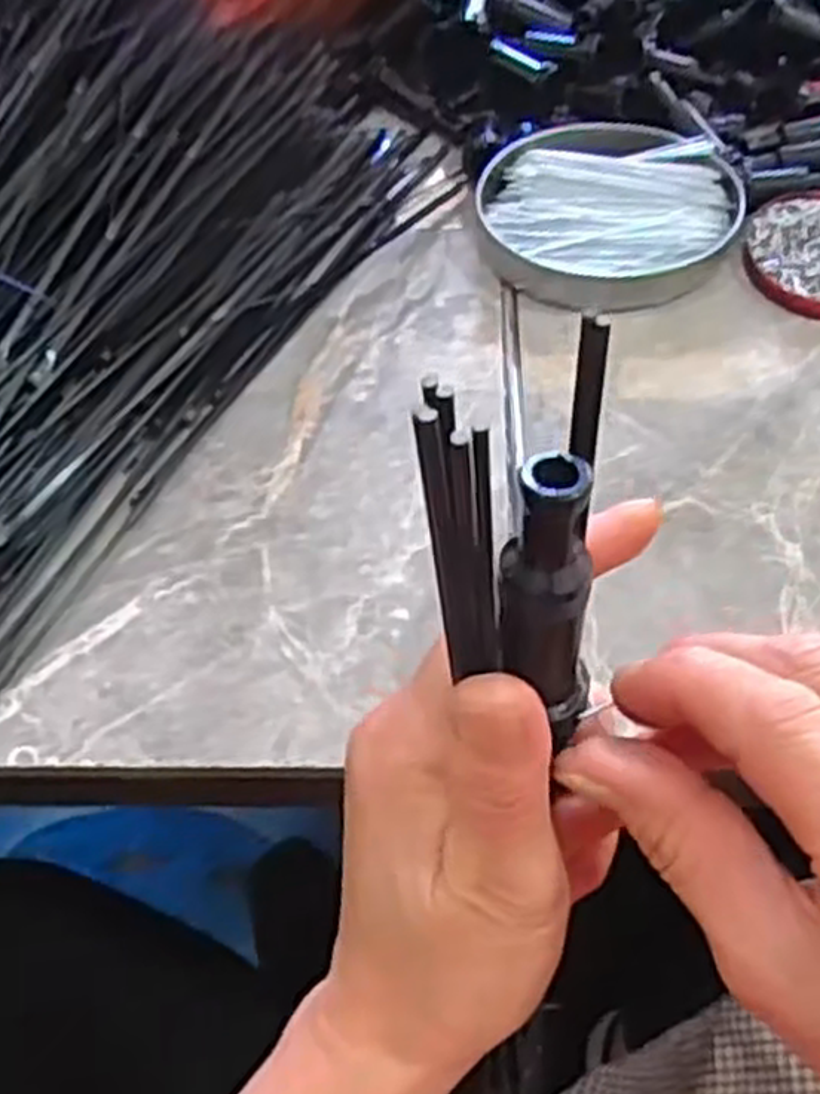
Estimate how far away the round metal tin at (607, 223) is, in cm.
58.6
